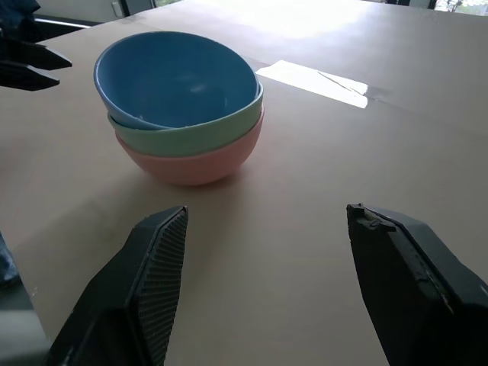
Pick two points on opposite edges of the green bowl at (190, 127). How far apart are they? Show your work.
Physical span ≈ 10.8 cm
Endpoints: (123, 141), (260, 113)
Span in the image = √((260 - 123)² + (141 - 113)²) = 140 px
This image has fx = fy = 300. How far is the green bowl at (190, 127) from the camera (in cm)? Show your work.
Depth = focal length · physical span / span in the image = 300 · 10.8 / 140 = 23.1 cm
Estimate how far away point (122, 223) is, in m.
0.251
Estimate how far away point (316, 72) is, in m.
0.426
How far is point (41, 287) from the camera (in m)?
0.216
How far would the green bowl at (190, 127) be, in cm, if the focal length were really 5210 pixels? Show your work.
Depth = focal length · physical span / span in the image = 5210 · 10.8 / 140 = 401.9 cm
